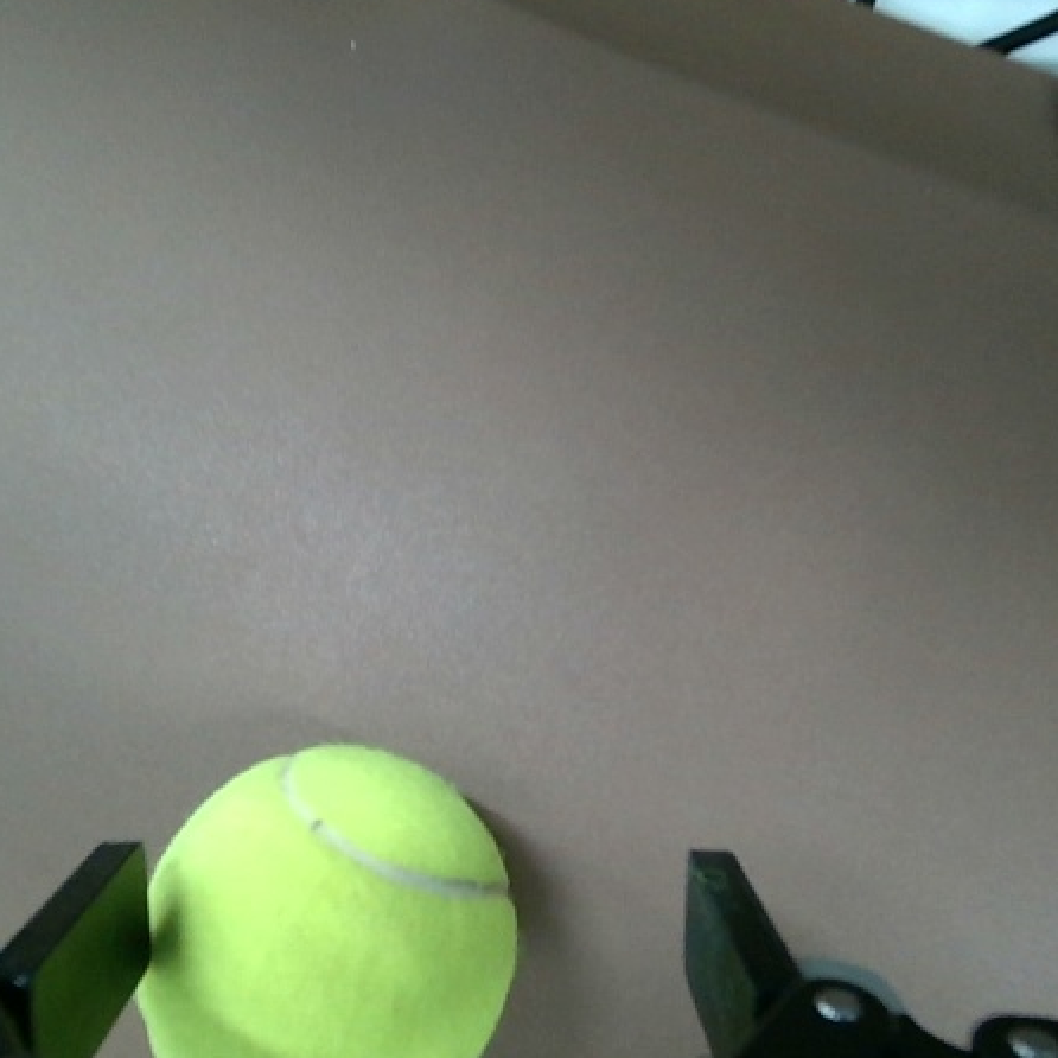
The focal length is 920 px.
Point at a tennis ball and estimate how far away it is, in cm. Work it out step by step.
Pixel: (333, 914)
Edges: (153, 923), (515, 923)
Apparent size = 515 − 153 = 362 px
Actual size ≈ 6.4 cm
Distance = focal length × actual size / apparent size = 920 × 6.4 / 362 = 16.3 cm
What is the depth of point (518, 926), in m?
0.190
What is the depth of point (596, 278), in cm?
22.5
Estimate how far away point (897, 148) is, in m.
0.226
